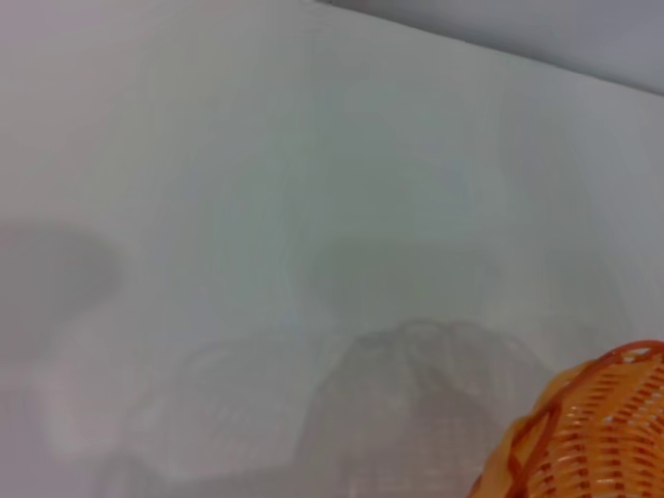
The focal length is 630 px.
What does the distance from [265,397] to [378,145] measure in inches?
5.95

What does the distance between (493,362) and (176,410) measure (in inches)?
6.59

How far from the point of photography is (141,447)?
226mm

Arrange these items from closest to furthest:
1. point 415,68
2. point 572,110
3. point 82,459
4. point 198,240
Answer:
point 82,459, point 198,240, point 415,68, point 572,110

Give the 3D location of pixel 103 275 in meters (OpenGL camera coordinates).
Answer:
(-0.083, -0.009, -0.239)

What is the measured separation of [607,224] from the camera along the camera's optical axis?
41.9 centimetres

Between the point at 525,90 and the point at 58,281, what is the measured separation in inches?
12.73

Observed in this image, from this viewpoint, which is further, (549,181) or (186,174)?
(549,181)

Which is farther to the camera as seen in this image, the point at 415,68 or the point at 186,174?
the point at 415,68

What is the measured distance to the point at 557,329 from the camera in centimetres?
36.0

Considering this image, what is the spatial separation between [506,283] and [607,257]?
3.87 inches

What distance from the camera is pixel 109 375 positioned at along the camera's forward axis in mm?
228

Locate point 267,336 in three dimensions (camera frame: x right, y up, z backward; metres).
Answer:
(-0.024, -0.036, -0.266)

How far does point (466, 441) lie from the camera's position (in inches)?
11.83

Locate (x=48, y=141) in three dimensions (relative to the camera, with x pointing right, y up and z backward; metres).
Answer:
(-0.107, 0.043, -0.246)

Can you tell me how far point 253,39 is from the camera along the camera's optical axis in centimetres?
31.8

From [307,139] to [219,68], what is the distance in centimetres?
5.3

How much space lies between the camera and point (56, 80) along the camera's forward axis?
0.839 ft

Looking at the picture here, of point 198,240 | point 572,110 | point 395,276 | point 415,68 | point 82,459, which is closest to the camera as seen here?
point 82,459

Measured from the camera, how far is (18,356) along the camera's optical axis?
0.215m

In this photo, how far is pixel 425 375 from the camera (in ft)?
0.991

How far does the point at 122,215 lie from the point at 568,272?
10.32 inches

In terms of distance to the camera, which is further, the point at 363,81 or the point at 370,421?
the point at 363,81
